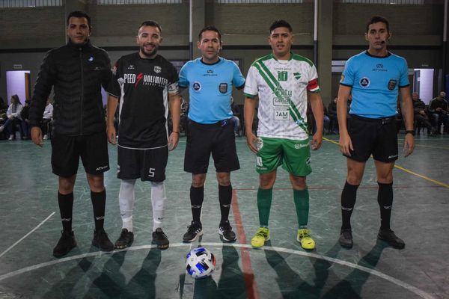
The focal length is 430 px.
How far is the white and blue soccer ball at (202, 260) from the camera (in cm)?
310.0
